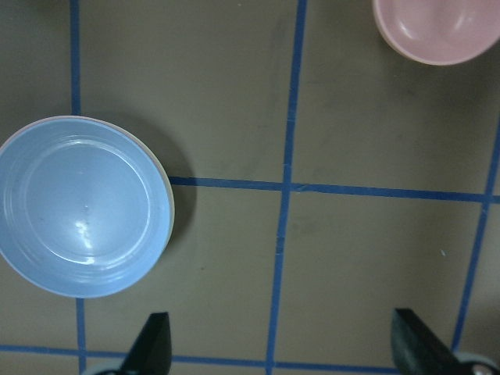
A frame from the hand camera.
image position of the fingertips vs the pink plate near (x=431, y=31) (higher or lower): lower
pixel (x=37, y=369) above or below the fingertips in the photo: below
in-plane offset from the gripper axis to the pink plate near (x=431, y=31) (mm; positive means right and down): (179, -203)
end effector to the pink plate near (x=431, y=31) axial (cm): 24
